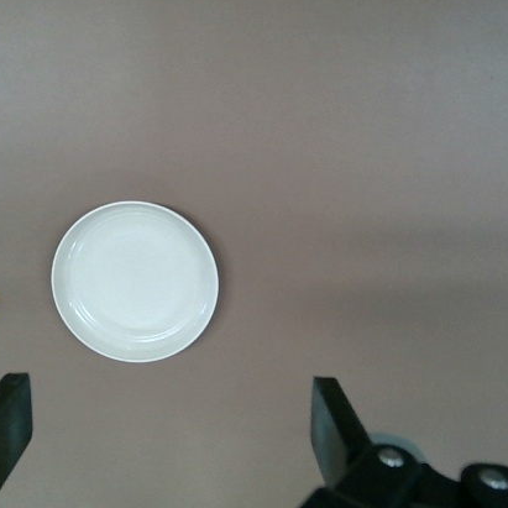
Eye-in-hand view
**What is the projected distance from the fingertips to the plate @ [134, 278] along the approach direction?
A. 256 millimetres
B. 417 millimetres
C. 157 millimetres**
B

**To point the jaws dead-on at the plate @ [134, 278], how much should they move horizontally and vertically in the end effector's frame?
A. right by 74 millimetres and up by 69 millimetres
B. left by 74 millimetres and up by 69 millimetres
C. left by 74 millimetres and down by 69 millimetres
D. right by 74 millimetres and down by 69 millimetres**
C

